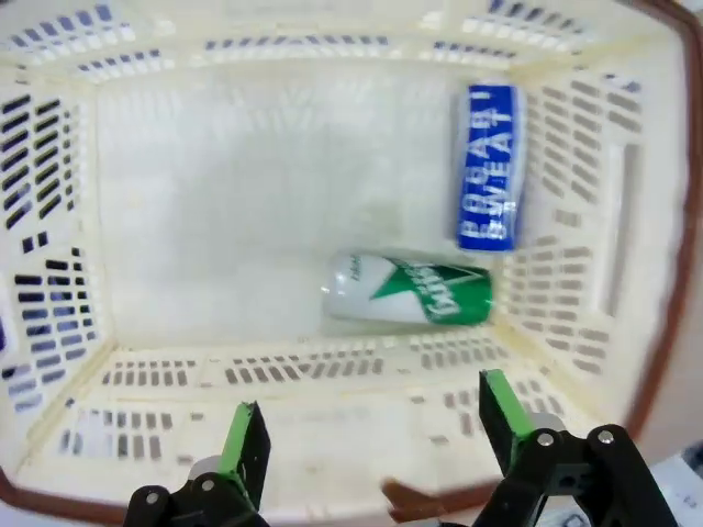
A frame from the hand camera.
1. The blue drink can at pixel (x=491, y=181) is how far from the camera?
That's 0.279 metres.
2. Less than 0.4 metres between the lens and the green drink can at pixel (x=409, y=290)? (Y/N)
Y
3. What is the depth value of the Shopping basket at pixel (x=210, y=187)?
0.297 metres, roughly.
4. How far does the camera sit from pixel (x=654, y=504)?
The camera is 0.059 metres from pixel (x=654, y=504).
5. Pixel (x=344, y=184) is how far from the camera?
0.311 metres from the camera.
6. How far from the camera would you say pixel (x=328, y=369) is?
I'd say 0.296 metres.
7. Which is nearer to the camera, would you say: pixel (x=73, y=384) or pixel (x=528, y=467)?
That's pixel (x=528, y=467).
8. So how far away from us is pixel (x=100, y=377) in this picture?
Its depth is about 0.263 metres.
